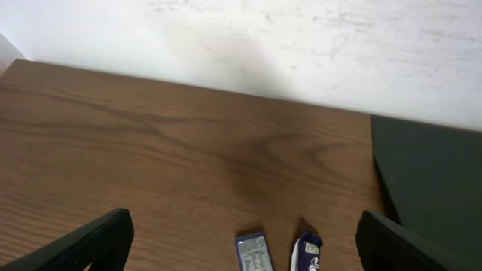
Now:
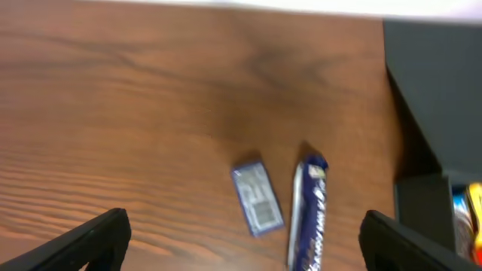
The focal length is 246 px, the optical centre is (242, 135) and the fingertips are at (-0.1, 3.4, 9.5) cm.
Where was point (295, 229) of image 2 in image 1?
out of view
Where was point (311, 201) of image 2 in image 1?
out of view
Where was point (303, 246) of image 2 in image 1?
out of view
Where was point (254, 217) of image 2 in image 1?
out of view
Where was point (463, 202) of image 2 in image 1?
out of view
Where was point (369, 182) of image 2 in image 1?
[359, 262]
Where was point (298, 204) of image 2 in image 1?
out of view
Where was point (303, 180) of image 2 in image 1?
[298, 254]
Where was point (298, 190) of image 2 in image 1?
[294, 264]
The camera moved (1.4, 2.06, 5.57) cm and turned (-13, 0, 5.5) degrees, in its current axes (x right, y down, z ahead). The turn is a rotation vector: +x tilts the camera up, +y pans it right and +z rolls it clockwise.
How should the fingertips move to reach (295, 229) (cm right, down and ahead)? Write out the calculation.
Match in image 1: out of view, so can't triangulate
Depth: about 27.4 cm
Right of the camera = (x - centre x) * depth / focal length = (295 - 242) * 27.4 / 246 = 5.9 cm
Down from the camera = (y - centre y) * depth / focal length = (229 - 135) * 27.4 / 246 = 10.5 cm
From the fingertips = (right, down, depth) - fingertips = (5.9, 10.5, 27.4) - (-0.1, 3.4, 9.5) = (6.0, 7.1, 17.9) cm
Would the fingertips close on that exact spot? no
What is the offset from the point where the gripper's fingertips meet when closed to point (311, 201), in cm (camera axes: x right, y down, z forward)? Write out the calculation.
Match in image 1: out of view, so can't triangulate
Depth: about 26.6 cm
Right of the camera = (x - centre x) * depth / focal length = (311 - 242) * 26.6 / 246 = 7.5 cm
Down from the camera = (y - centre y) * depth / focal length = (201 - 135) * 26.6 / 246 = 7.1 cm
From the fingertips = (right, down, depth) - fingertips = (7.5, 7.1, 26.6) - (-0.1, 3.4, 9.5) = (7.6, 3.7, 17.1) cm
Would the fingertips close on that exact spot? no
